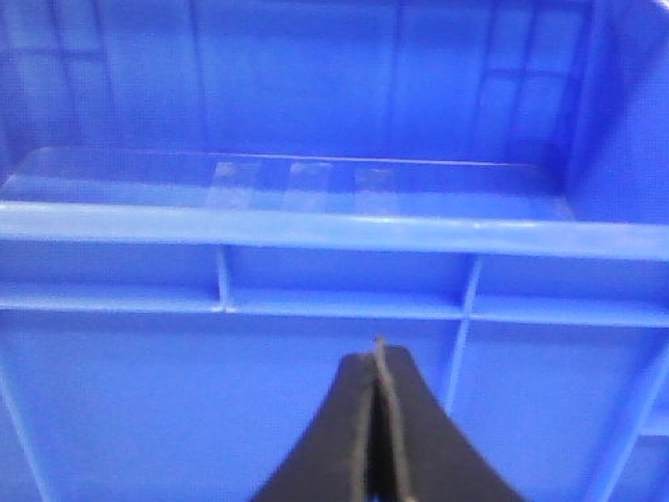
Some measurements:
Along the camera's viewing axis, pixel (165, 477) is 24.5 cm out.
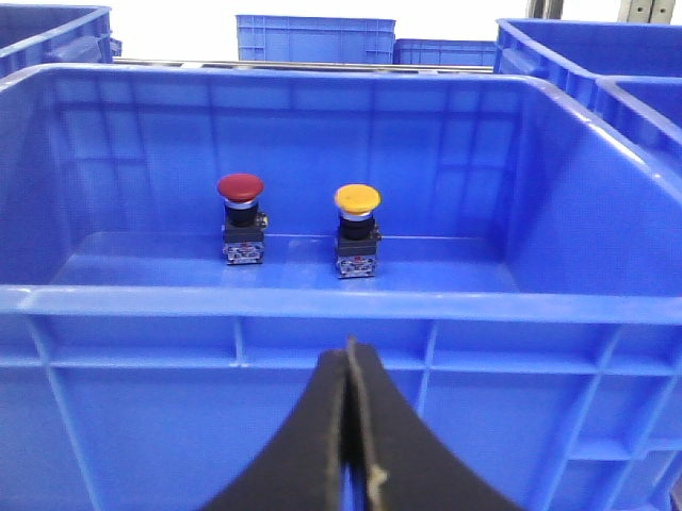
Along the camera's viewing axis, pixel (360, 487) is 8.7 cm out.
